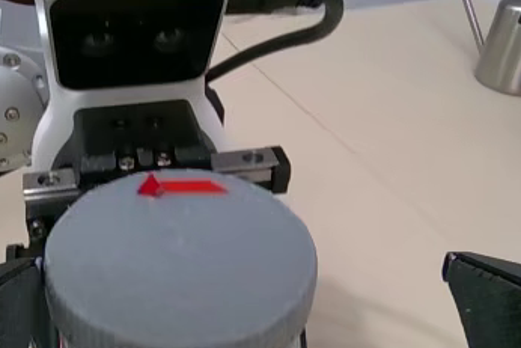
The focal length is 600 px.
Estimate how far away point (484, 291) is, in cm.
9.1
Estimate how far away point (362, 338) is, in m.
0.344
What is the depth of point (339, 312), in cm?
35.8
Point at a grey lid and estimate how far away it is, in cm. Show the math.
Position in the image: (175, 286)
Edges: (45, 277), (315, 277)
Size in the image = 315 - 45 = 270 px
Physical size: about 4.3 cm
Depth = focal length * physical size / size in the image = 600 * 4.3 / 270 = 9.6 cm
